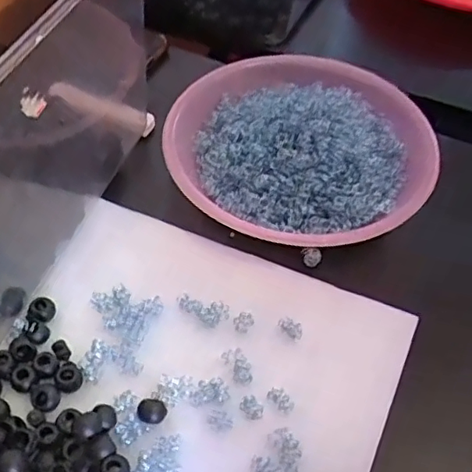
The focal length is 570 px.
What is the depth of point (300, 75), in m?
0.39
